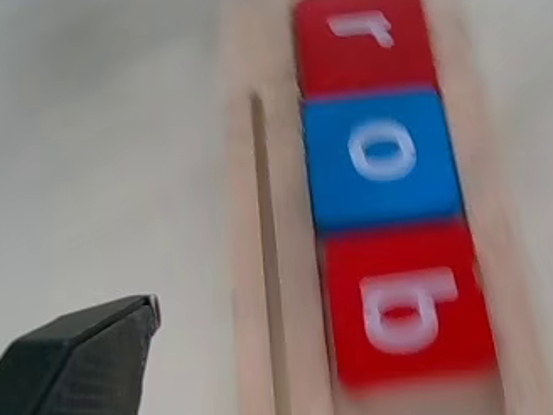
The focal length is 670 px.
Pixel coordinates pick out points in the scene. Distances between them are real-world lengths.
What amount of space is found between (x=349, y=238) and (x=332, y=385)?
2.9cm

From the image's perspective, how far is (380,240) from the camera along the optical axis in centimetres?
13.3

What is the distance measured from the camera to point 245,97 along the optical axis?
16.4 centimetres

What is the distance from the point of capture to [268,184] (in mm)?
150

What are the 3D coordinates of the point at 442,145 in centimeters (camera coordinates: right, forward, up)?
(3.6, 14.2, 1.3)

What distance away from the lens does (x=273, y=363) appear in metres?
0.13

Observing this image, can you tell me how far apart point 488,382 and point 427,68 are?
7.3cm

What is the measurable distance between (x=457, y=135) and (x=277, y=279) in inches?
2.12

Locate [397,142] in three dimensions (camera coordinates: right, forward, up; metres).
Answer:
(0.026, 0.143, 0.014)

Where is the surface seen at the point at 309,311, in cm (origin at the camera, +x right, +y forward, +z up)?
(0.7, 13.4, -2.1)

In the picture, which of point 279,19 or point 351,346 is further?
point 279,19

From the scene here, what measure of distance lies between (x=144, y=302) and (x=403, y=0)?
0.10 m

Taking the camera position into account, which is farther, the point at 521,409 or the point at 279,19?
the point at 279,19

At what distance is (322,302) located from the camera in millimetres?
134

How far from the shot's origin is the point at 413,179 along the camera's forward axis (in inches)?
5.44

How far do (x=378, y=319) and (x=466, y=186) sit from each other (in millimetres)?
40

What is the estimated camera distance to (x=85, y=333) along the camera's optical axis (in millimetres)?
81

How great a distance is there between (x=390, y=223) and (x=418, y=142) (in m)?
0.02

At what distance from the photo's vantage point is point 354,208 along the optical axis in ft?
0.45

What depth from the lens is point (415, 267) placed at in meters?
0.13
